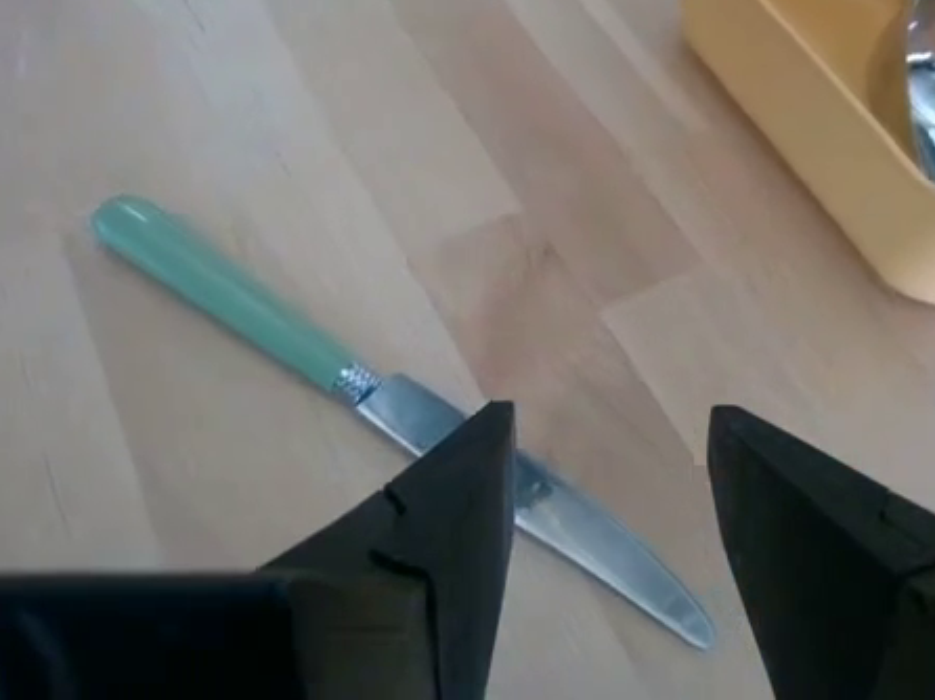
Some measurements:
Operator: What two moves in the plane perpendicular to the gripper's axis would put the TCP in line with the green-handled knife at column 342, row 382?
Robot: 73 mm left, 31 mm down.
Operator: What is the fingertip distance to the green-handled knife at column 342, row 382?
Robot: 116 mm.
